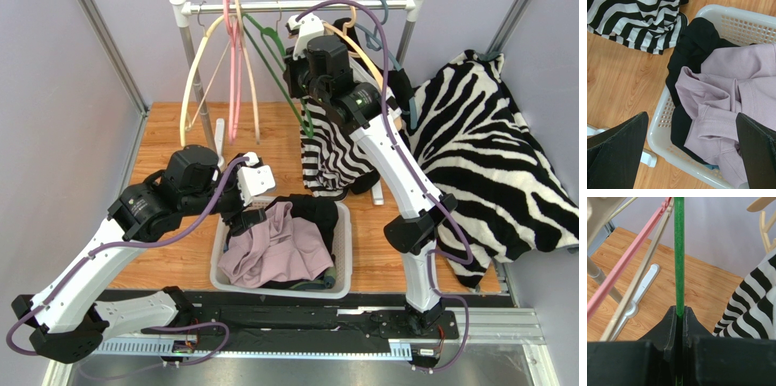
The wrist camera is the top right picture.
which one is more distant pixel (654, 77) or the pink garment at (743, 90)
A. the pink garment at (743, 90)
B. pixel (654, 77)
B.
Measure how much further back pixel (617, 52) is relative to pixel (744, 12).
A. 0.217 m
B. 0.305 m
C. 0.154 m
A.
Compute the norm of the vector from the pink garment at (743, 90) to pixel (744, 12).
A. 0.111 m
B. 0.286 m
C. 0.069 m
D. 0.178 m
D.
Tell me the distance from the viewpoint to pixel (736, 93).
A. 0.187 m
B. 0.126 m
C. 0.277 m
C.
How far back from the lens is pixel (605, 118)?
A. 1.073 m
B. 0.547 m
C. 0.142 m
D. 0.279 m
B.
